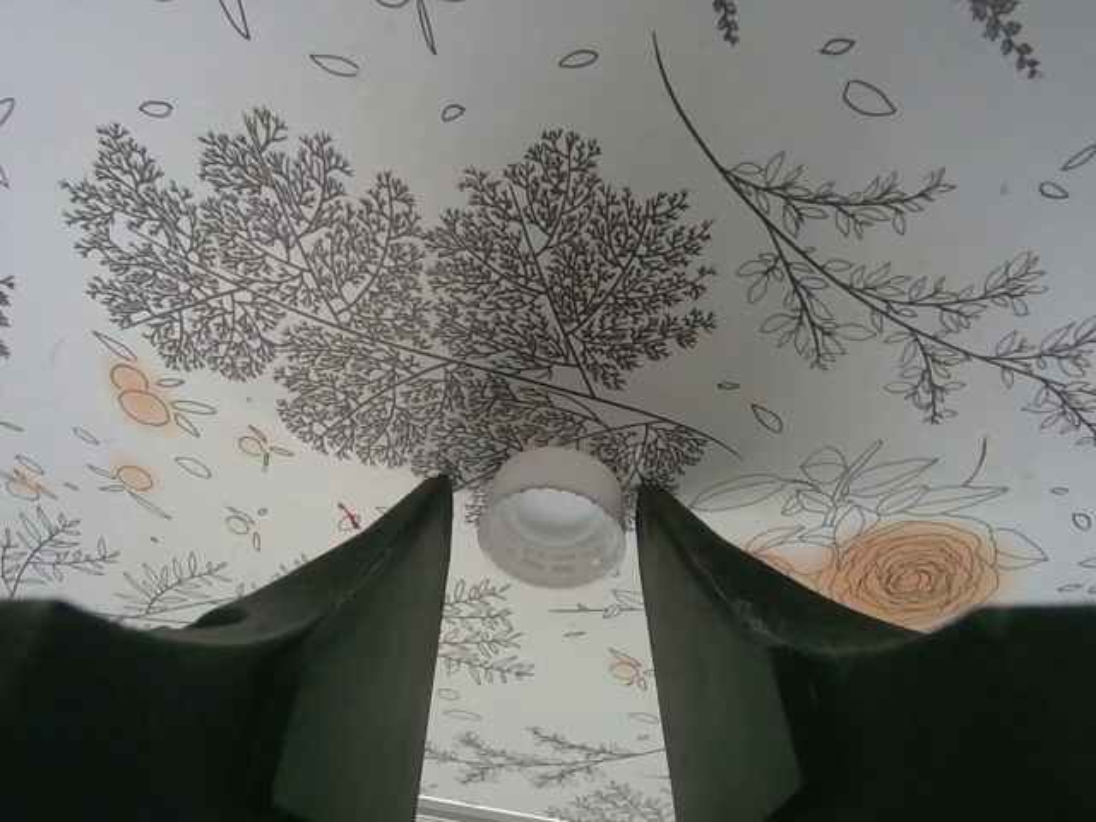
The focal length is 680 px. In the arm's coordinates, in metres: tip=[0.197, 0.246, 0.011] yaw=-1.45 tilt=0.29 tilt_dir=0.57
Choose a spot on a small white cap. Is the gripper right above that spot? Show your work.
Small white cap: at (553, 518)
Spot straight below the gripper: (543, 494)
Offset right in the picture ≈ 0.004 m
Offset up in the picture ≈ -0.002 m
Picture right, in the arm's axes = (cos(yaw), sin(yaw)) = (cos(-1.45), sin(-1.45)) = (0.121, -0.993)
Picture up, in the arm's axes = (-sin(yaw), cos(yaw)) = (0.993, 0.121)
Move = offset right × picture right + offset up × picture up = 0.004 × (0.121, -0.993) + (-0.002) × (0.993, 0.121) = (-0.002, -0.004) m
Target = tip + move = (0.197, 0.246) + (-0.002, -0.004) = (0.195, 0.242) m
Distance to move = √((-0.002)² + (-0.004)²) = 0.004 m
Lined up (within 0.02 m)? 0.004 < 0.02, so yes
